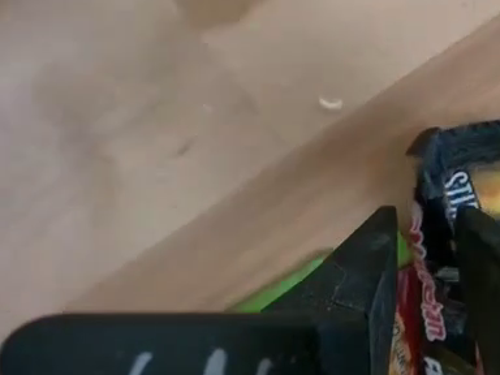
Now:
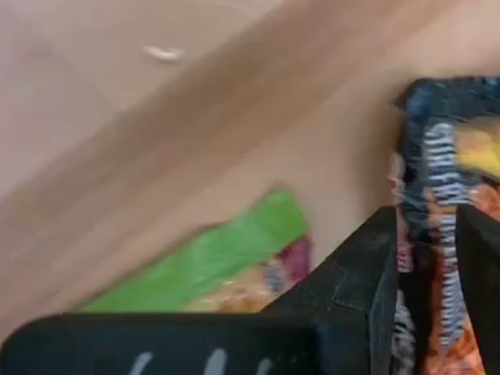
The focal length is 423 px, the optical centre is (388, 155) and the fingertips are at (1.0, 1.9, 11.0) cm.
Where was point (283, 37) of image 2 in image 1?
[422, 90]
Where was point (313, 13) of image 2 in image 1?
[448, 70]
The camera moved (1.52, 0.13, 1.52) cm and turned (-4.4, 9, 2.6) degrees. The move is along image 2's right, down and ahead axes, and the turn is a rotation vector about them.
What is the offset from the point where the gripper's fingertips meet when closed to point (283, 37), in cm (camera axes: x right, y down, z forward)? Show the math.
Same point in image 1: (422, 90)
Lens distortion: small
With the camera's turn undone = (422, 90) rotated by (4.4, -9, -2.6) degrees = (352, 56)
Parallax in x = 352 - 283 = 69 px
Pixels from centre = 352 - 388 = -36 px
Depth = (focal length * move right - pixels from centre * move ahead) / parallax = (423 * 1.52 - (-36) * 1.52) / 69 = (642.96 - (-54.72)) / 69 = 697.68 / 69 = 10.1 cm
Right of the camera = (x - centre x) * depth / focal length = (283 - 388) * 10.1 / 423 = -2.5 cm
Down from the camera = (y - centre y) * depth / focal length = (37 - 155) * 10.1 / 423 = -2.8 cm
From the fingertips = (right, down, depth) - fingertips = (-2.5, -2.8, 10.1) - (1.0, 1.9, 11.0) = (-3.5, -4.7, -0.9) cm
If I closed now, would that point be between the fingertips? no
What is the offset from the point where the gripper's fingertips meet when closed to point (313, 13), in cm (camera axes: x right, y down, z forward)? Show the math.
Same point in image 1: (448, 70)
Lens distortion: small
With the camera's turn undone = (448, 70) rotated by (4.4, -9, -2.6) degrees = (377, 35)
Parallax in x = 377 - 313 = 64 px
Pixels from centre = 377 - 388 = -11 px
Depth = (focal length * move right - pixels from centre * move ahead) / parallax = (423 * 1.52 - (-11) * 1.52) / 64 = (642.96 - (-16.72)) / 64 = 659.68 / 64 = 10.3 cm
Right of the camera = (x - centre x) * depth / focal length = (313 - 388) * 10.3 / 423 = -1.8 cm
Down from the camera = (y - centre y) * depth / focal length = (13 - 155) * 10.3 / 423 = -3.5 cm
From the fingertips = (right, down, depth) - fingertips = (-1.8, -3.5, 10.3) - (1.0, 1.9, 11.0) = (-2.8, -5.4, -0.7) cm
If I closed now, would that point be between the fingertips? no
